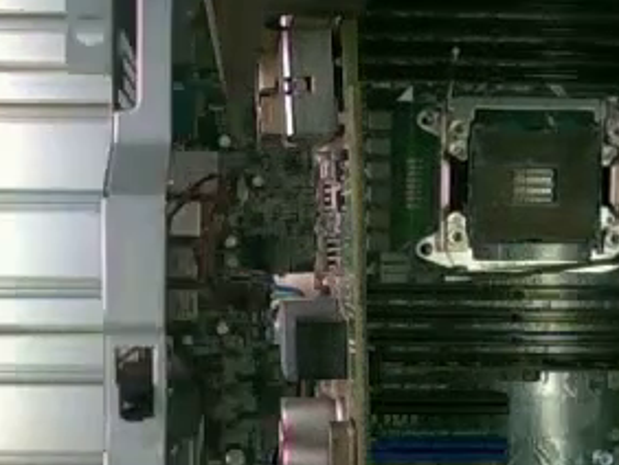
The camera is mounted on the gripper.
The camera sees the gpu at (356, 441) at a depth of 12.2 centimetres.
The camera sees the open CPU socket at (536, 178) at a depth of 38.6 centimetres.
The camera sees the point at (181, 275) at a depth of 35.7 centimetres.
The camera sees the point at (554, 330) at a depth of 38.5 centimetres.
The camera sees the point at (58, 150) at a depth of 38.9 centimetres.
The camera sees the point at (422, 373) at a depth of 37.9 centimetres.
